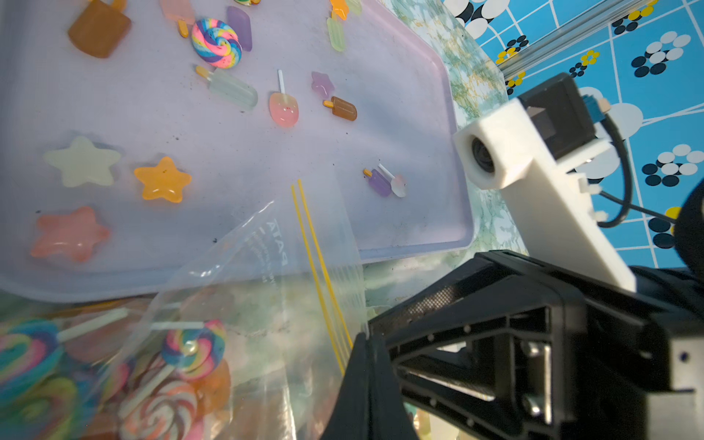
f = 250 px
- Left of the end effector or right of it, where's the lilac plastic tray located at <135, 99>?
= left
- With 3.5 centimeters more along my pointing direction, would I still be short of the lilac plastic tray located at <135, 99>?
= yep
